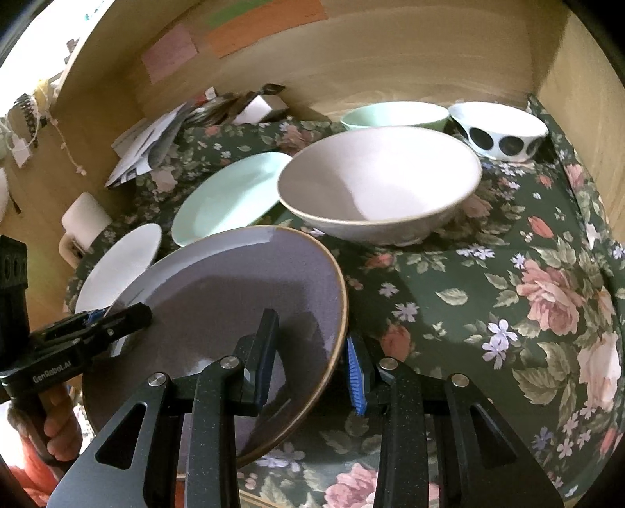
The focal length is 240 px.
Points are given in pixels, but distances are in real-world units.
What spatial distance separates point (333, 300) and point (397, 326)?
0.155 feet

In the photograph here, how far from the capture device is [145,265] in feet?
0.923

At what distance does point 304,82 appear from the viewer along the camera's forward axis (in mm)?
320

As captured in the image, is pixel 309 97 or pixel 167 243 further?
pixel 309 97

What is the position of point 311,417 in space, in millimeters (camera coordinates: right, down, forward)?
(3, 87, 112)

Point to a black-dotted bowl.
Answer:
(500, 129)

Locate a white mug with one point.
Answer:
(81, 223)

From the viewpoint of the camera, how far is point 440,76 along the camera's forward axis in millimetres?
242

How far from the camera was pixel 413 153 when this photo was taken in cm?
20.0

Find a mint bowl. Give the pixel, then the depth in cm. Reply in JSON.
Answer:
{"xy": [394, 115], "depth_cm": 30.1}

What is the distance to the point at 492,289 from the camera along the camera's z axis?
11.8 cm

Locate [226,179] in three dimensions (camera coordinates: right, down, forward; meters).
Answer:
(-0.123, -0.123, 0.349)

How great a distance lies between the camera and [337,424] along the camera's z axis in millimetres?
105

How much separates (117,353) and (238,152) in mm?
310

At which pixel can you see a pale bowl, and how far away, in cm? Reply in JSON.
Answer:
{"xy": [375, 188], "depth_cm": 21.7}

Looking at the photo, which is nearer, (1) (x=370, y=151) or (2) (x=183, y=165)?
(1) (x=370, y=151)

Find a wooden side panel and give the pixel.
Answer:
[578,98]

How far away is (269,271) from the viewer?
0.154 meters

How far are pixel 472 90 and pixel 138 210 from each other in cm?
63.5

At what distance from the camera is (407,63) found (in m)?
0.246

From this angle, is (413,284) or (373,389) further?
(413,284)

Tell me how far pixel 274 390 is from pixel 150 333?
0.391 ft
